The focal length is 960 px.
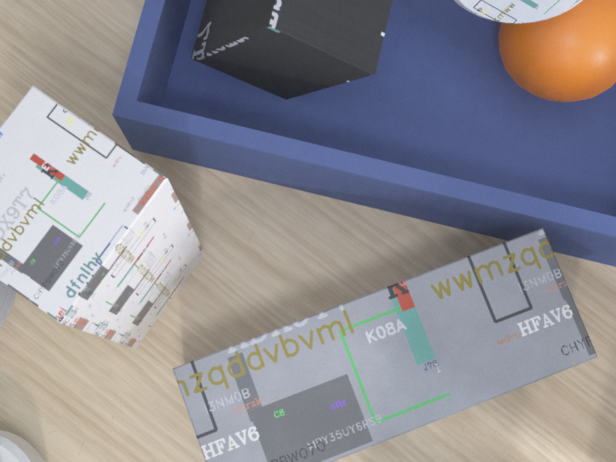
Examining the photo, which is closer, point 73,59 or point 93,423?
point 93,423

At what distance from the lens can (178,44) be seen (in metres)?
0.601

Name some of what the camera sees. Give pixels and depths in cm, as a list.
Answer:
- box (88,225): 38.0 cm

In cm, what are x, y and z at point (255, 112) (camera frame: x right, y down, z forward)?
(-3.3, -7.4, 59.7)

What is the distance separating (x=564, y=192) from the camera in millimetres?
595

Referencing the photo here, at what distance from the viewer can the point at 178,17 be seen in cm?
58.1

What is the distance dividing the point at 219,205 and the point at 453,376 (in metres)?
0.181

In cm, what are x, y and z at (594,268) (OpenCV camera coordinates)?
(17.6, 2.3, 59.0)

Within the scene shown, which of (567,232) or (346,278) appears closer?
(567,232)

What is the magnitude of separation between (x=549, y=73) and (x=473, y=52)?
74mm

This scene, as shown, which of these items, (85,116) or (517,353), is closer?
(517,353)

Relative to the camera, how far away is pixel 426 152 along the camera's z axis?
23.48 inches

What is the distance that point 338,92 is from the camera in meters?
0.601

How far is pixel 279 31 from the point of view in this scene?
1.607 ft

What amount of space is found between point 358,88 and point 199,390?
0.218 metres

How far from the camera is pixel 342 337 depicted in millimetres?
507

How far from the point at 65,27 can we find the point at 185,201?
136 millimetres

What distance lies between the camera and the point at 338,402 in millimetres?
502
